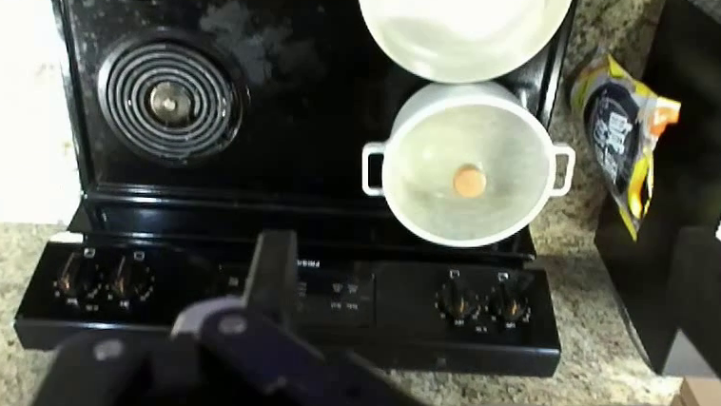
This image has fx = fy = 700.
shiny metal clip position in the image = Not found
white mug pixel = Not in the image
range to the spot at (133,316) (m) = 0.970
